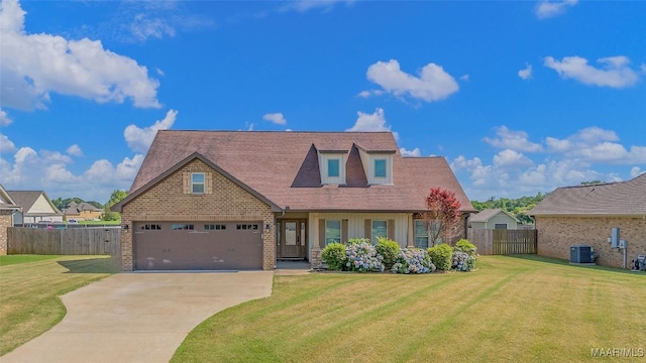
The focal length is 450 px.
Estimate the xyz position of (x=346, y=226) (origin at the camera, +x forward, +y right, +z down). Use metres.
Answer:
(20.47, 1.09, 2.06)

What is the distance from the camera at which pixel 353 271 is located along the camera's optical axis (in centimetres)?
1752

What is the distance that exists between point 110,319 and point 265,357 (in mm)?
4964

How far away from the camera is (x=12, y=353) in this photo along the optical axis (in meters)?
8.39

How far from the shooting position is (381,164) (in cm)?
2222

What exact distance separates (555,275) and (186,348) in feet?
46.4

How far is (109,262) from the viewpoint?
2139cm

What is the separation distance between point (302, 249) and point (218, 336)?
41.3ft

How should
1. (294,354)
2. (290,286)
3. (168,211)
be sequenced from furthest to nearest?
(168,211) → (290,286) → (294,354)

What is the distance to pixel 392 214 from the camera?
20.5 metres

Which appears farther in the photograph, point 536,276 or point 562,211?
point 562,211

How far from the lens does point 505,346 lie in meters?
8.62

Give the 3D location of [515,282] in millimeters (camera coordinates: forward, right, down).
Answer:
(15070, 6497, 3427)

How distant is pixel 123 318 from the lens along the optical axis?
10.9 meters

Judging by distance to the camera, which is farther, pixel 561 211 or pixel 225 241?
pixel 561 211

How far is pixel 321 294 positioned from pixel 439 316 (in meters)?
3.68

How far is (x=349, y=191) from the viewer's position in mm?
21328

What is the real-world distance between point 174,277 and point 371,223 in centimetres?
895

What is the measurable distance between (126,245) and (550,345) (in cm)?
1544

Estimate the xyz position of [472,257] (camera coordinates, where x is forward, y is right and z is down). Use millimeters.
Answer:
(18484, 6212, 3158)

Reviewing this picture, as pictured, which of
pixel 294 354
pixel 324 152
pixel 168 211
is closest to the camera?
pixel 294 354

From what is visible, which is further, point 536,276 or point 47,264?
point 47,264

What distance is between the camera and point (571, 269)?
1922 cm
